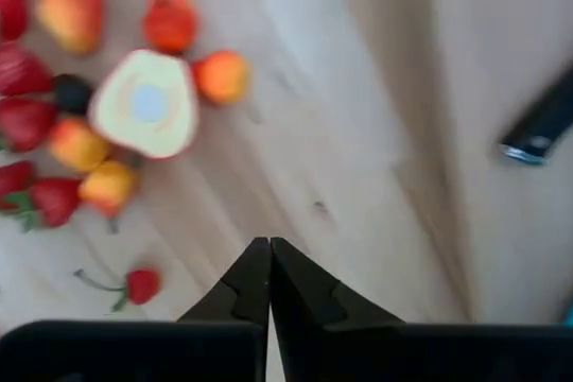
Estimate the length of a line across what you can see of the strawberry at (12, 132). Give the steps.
True size ~ 2.9 cm
Edge pixels: (12, 98), (12, 151)
Size in the image = 151 - 98 = 53 px
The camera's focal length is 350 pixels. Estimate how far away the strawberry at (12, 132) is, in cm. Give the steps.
Distance = focal length * true size / size in the image = 350 * 2.9 / 53 = 19.2 cm
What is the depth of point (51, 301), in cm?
24.1
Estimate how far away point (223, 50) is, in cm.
20.7
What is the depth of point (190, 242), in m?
0.235
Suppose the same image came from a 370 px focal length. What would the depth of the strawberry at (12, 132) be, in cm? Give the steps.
Distance = focal length * true size / size in the image = 370 * 2.9 / 53 = 20.2 cm
